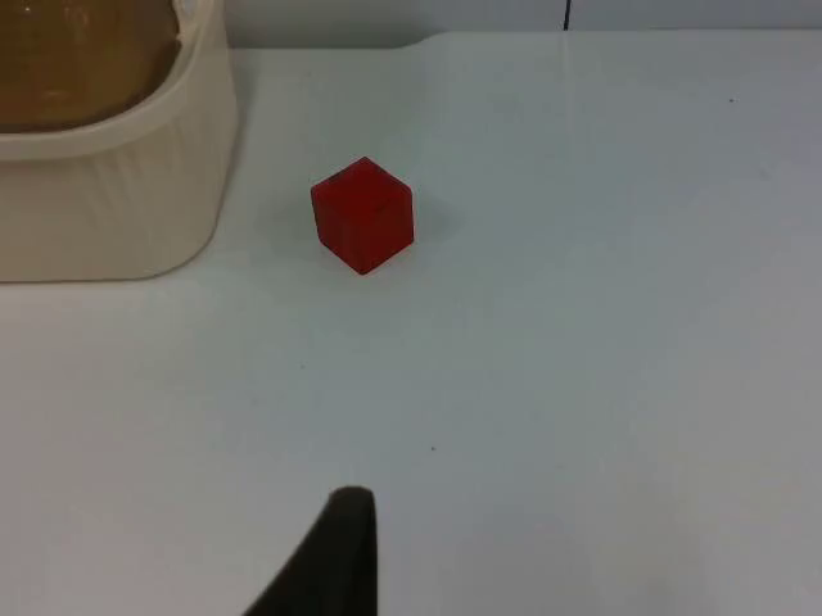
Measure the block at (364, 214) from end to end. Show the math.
Real size: about 6.8 cm
Edges: (338, 172), (391, 256)
Size in the image = sqrt((391 - 338)^2 + (256 - 172)^2) = 99 px
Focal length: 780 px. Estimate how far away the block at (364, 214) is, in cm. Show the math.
Distance = focal length * real size / size in the image = 780 * 6.8 / 99 = 53.6 cm
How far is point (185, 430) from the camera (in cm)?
45.7
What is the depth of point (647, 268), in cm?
53.2
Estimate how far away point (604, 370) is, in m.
0.475
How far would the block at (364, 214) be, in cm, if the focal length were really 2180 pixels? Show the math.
Distance = focal length * real size / size in the image = 2180 * 6.8 / 99 = 149.7 cm
